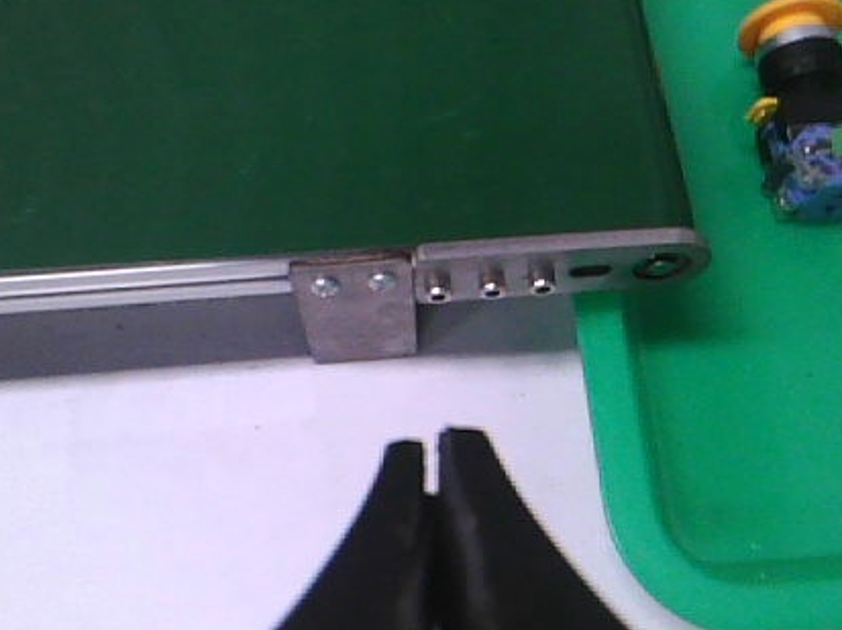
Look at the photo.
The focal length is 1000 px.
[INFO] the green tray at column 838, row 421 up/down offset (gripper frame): Down: 90 millimeters
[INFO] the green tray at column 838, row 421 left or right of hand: Right
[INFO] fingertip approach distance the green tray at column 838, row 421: 174 millimeters
